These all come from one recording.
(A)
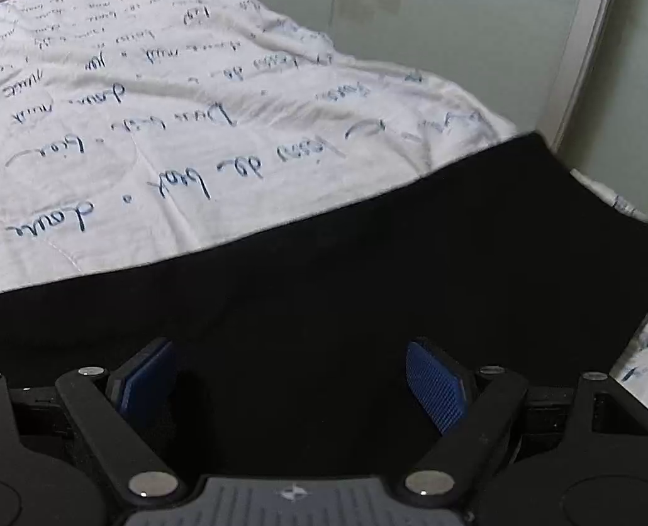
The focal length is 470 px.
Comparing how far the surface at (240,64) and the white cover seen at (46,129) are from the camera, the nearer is the white cover seen at (46,129).
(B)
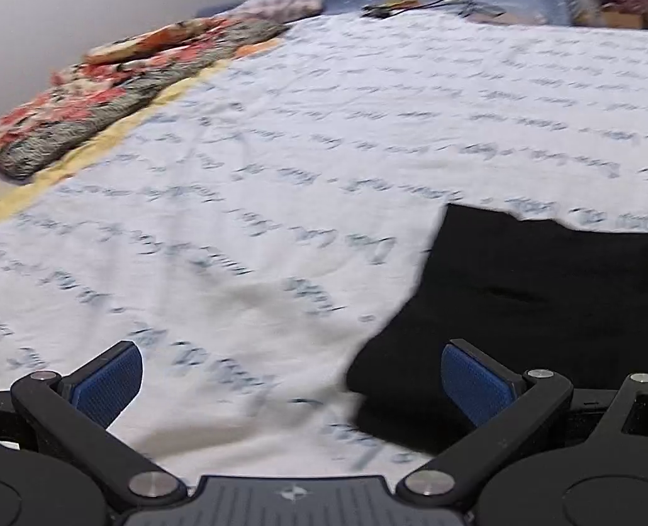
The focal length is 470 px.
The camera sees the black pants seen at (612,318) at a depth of 20.4 centimeters.
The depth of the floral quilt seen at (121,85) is 98.6 centimeters.
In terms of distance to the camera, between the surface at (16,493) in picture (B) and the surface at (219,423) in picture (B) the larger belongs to the surface at (219,423) in picture (B).
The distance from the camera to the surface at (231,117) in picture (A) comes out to 28.6 centimeters.
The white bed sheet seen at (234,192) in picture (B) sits 39.4 centimeters from the camera.
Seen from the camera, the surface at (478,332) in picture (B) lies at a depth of 21.4 centimeters.
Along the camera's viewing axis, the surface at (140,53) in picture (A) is 34.6 centimeters out.
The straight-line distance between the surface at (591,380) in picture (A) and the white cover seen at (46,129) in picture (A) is 31.5 centimeters.
